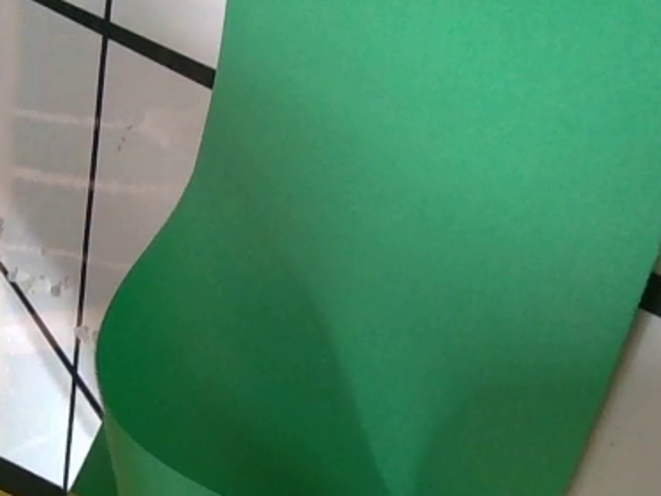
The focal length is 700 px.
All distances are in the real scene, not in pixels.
straight-line distance the spot at column 303, row 83 to the spot at column 210, row 176:
3.2 centimetres
point-to-point distance the spot at column 350, row 255–the spot at column 134, row 48:
9.0 centimetres
range offset the spot at column 134, row 48 behind the spot at column 350, row 255:
5.9 centimetres
closest between the spot at column 99, row 412 and the spot at column 162, row 60:
The spot at column 162, row 60
